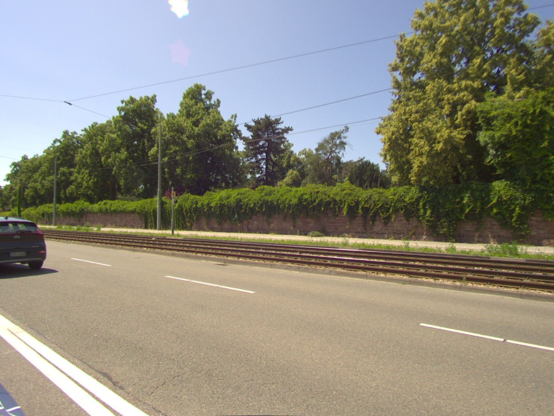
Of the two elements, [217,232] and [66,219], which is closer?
[217,232]

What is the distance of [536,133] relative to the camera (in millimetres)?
16630

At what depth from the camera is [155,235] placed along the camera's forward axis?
96.4 ft

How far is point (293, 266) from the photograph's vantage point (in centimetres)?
1145

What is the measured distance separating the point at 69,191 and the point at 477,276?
5354cm

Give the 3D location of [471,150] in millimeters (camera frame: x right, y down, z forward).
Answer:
(10716, -3052, 19635)

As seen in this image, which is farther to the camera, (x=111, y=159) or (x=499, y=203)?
(x=111, y=159)

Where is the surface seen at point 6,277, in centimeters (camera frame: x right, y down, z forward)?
(-685, 172, 841)

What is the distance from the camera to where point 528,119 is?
16557mm

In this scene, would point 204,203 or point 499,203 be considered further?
point 204,203

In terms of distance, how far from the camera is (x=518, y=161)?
16.8 meters

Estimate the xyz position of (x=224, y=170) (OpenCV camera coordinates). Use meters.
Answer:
(-5.88, -4.07, 38.30)

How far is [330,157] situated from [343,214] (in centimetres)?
4089

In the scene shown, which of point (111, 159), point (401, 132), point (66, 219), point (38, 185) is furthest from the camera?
point (38, 185)

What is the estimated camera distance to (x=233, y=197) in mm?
28017

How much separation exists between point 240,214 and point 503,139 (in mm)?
17619

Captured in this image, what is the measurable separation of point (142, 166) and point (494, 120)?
3805cm

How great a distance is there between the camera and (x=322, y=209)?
914 inches

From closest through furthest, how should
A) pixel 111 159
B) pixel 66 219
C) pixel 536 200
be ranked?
pixel 536 200
pixel 111 159
pixel 66 219

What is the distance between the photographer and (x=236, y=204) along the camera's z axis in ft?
89.9

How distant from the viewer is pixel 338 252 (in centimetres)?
1566

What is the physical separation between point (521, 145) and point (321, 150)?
42.2 metres

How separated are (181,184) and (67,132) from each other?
107 feet
